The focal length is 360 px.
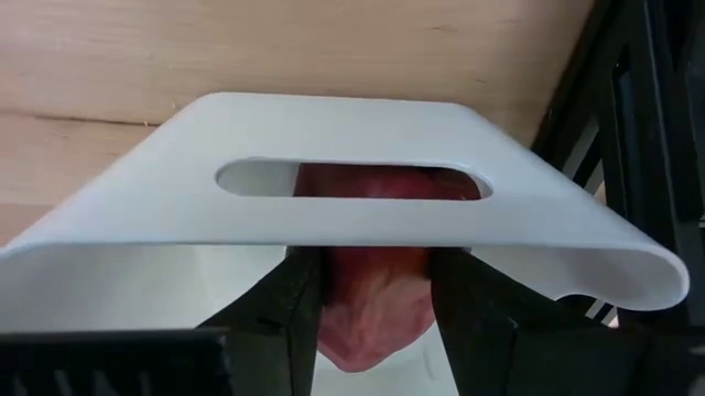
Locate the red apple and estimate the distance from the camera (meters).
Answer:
[369,297], 0.100 meters

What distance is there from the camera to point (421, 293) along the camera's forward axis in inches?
4.17

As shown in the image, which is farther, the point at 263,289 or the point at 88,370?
the point at 263,289

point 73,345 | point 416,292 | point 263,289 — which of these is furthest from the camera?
point 416,292

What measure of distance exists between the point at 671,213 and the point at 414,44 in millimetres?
85

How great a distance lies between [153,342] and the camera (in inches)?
1.26

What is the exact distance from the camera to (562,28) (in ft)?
0.372

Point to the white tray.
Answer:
(329, 209)

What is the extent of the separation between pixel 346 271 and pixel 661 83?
9.4cm

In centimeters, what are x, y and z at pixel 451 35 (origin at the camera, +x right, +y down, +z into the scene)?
(3.0, -5.3, 11.4)

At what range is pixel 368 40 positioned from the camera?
0.114 meters

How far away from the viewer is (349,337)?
0.341 feet

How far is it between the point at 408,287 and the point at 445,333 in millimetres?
18

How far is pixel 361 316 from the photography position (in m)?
0.101

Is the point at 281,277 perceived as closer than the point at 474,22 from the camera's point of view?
Yes

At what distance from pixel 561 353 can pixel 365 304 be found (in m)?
0.058

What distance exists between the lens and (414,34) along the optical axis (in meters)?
0.113

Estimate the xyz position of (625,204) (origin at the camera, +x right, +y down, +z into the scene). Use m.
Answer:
(0.072, 0.002, 0.095)

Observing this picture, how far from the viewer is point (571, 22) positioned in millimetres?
112
